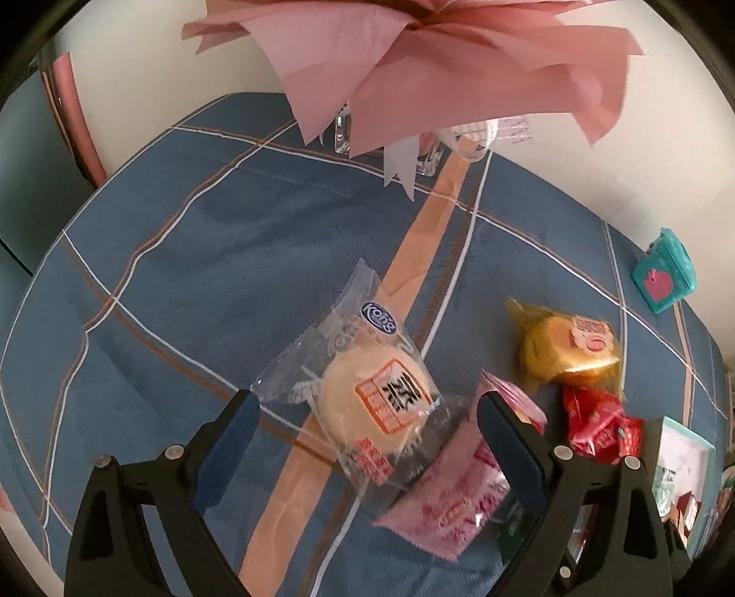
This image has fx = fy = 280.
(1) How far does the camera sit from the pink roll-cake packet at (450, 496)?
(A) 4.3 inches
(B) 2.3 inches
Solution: A
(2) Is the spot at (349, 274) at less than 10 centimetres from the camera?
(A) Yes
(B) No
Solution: B
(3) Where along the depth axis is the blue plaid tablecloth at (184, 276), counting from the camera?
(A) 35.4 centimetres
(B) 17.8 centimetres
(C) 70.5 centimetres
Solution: B
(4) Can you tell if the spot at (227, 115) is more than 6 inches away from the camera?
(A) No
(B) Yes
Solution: B
